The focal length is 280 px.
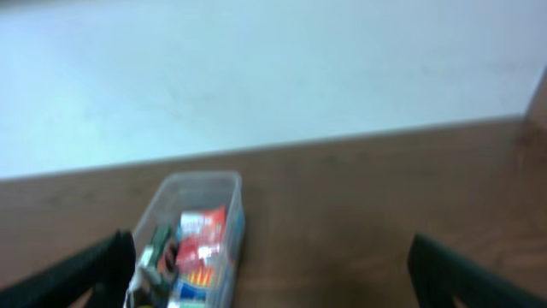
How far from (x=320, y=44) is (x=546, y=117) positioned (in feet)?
1.680

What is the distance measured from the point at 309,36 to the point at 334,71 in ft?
0.289

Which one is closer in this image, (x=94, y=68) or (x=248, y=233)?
(x=248, y=233)

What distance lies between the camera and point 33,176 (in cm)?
70.2

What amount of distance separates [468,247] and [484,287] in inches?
16.37

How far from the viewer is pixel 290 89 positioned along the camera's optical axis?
1.878 ft

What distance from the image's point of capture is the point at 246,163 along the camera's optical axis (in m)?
0.627

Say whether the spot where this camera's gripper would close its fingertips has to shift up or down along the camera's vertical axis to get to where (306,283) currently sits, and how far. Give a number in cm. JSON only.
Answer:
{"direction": "down", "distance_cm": 14.6}

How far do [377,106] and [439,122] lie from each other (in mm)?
163

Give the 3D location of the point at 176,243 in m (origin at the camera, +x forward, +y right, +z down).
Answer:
(0.385, -0.132, 0.126)

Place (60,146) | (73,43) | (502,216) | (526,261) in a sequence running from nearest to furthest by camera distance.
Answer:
(526,261), (502,216), (73,43), (60,146)

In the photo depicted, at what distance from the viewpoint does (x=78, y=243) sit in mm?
499

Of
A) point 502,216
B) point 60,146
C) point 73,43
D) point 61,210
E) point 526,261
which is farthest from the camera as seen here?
point 60,146

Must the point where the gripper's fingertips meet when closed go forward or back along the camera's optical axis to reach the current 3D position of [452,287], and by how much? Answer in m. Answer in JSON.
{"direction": "back", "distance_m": 0.021}

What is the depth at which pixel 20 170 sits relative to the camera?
695 mm

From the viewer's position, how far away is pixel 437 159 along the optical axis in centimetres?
55.1

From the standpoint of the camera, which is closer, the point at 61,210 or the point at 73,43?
the point at 73,43

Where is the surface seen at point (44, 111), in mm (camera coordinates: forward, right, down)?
(592, -487, -89)

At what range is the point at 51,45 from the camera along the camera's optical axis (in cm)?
51.3

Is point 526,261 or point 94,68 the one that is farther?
point 94,68

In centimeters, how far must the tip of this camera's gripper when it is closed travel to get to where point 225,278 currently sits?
30.0

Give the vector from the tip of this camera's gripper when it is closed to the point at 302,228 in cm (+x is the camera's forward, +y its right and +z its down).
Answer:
(36.6, 5.3, 9.0)

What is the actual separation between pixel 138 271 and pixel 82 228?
0.298m

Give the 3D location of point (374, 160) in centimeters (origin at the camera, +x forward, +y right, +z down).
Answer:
(57.5, 21.6, 1.6)

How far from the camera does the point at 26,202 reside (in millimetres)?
620

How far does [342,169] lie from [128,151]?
0.488 meters

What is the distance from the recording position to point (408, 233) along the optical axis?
0.423 metres
